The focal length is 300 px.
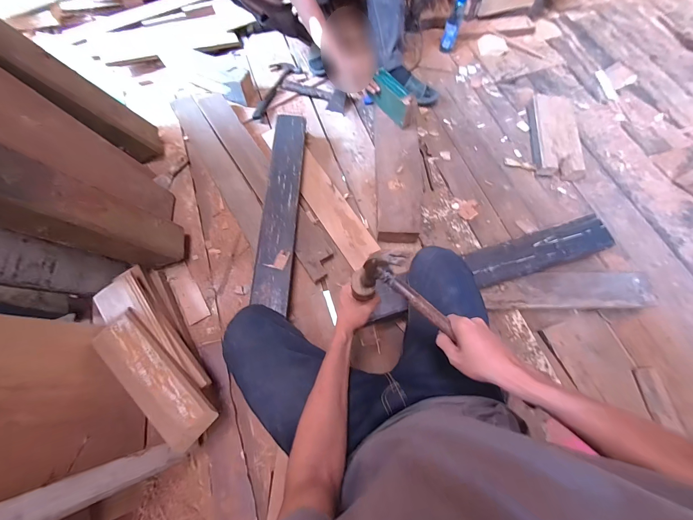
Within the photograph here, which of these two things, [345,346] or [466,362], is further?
[345,346]

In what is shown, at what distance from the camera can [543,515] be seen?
0.623 ft

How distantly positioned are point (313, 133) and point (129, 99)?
69.9 centimetres

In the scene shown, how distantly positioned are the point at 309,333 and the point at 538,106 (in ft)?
3.722

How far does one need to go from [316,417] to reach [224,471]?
474 mm

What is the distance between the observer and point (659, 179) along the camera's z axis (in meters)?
0.999

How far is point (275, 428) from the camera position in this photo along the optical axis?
512 mm

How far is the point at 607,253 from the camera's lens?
915mm

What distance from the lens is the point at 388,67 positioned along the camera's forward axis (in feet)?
3.562

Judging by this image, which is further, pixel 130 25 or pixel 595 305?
pixel 130 25

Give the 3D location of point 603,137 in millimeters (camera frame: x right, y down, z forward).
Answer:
(942, -449, 1081)

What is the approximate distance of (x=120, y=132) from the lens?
883mm

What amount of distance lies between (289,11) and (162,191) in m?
0.751

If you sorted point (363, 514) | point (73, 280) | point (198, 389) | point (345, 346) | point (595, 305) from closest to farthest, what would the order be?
1. point (363, 514)
2. point (345, 346)
3. point (198, 389)
4. point (73, 280)
5. point (595, 305)

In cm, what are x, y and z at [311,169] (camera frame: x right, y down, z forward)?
(-11.8, -30.8, 100.3)

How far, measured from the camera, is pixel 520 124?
3.656 feet

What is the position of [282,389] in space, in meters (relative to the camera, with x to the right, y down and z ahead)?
(-0.113, 0.228, 0.521)

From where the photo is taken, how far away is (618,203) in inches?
38.24

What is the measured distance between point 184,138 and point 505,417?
4.021 feet

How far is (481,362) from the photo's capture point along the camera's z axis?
15.34 inches

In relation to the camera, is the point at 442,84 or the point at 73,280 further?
the point at 442,84

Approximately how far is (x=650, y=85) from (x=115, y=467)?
2.063 metres

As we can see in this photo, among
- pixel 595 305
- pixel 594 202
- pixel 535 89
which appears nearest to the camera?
pixel 595 305
